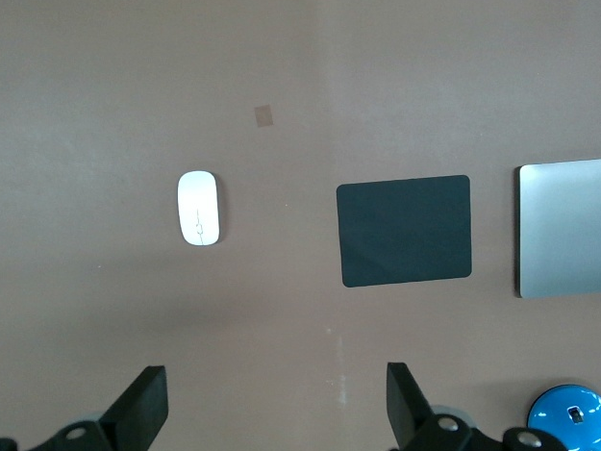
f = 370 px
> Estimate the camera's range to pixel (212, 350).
60 centimeters
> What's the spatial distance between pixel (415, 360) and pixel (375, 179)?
31 centimeters
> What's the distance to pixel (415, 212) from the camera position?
58 centimeters
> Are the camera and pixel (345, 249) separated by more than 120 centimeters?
no
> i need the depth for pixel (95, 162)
56 centimeters
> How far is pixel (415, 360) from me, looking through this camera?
61 centimeters
